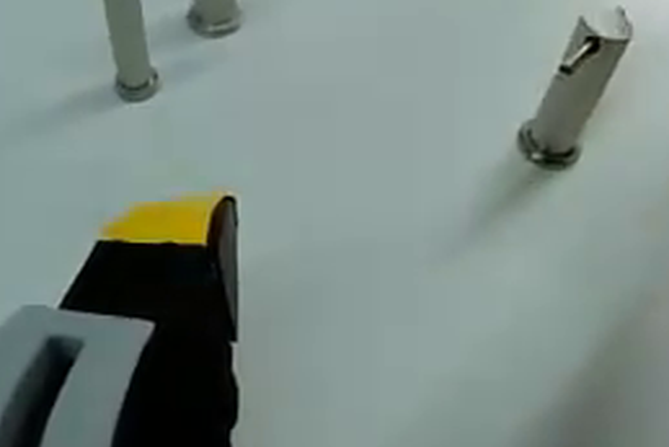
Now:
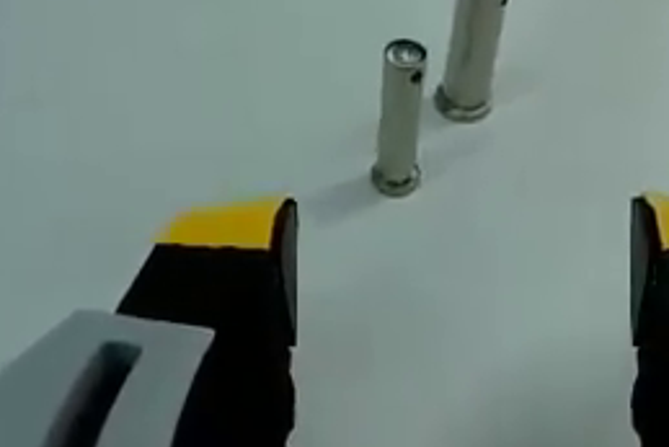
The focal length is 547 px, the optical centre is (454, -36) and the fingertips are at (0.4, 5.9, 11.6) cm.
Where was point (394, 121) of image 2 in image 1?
[116, 17]
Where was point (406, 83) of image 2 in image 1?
out of view
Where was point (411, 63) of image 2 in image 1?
out of view
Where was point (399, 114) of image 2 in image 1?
[118, 10]
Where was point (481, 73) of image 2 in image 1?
out of view
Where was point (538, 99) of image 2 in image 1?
[293, 19]
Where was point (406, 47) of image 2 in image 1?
out of view
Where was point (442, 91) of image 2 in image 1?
[194, 10]
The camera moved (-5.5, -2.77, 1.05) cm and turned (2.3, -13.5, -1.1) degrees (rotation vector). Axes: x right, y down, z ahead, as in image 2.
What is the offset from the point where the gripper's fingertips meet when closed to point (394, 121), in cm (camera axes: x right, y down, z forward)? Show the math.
Match in image 1: (116, 17)
Lens distortion: too large to triangulate
Depth ≈ 17.1 cm
Right of the camera ≈ -2.0 cm
Down from the camera ≈ 5.1 cm
From the fingertips = (right, down, depth) − fingertips = (-2.0, 5.1, 17.1) − (0.4, 5.9, 11.6) = (-2.4, -0.8, 5.5) cm
Between the fingers? no
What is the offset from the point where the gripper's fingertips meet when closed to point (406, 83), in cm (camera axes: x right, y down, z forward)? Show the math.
Match in image 1: out of view, so can't triangulate
Depth ≈ 16.3 cm
Right of the camera = (x − centre x) × depth / focal length = (406 − 454) × 16.3 / 547 = -1.4 cm
Down from the camera = (y − centre y) × depth / focal length = (83 − (-36)) × 16.3 / 547 = 3.5 cm
From the fingertips = (right, down, depth) − fingertips = (-1.4, 3.5, 16.3) − (0.4, 5.9, 11.6) = (-1.8, -2.4, 4.7) cm
Between the fingers? no
